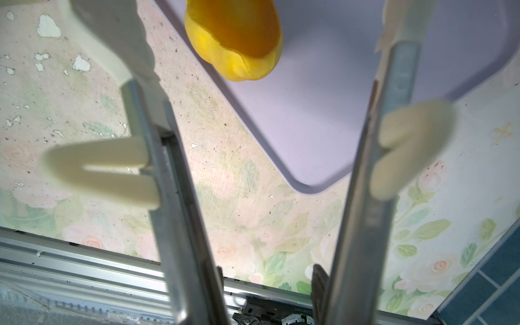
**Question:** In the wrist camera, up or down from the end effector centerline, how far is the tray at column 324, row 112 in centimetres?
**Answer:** 4.9 up

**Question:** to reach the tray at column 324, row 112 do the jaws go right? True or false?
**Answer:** True.

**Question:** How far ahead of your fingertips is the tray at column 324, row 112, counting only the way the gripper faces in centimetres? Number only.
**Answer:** 14.8

